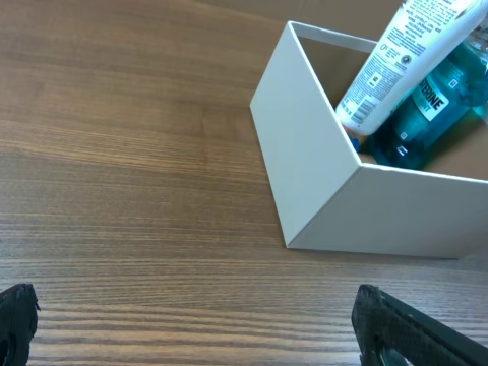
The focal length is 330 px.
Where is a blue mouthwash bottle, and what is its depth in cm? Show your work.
Position in the image: (468, 77)
Edge pixels: (435, 68), (473, 106)
Size in pixels = √((473 - 435)² + (106 - 68)²) = 54 px
True size ≈ 4.6 cm
Depth = focal length · true size / size in pixels = 330 · 4.6 / 54 = 28.1 cm
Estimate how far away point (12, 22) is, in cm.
38.1
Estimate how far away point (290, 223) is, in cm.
26.6
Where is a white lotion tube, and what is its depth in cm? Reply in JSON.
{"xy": [432, 24], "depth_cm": 27.2}
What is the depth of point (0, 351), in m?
0.082
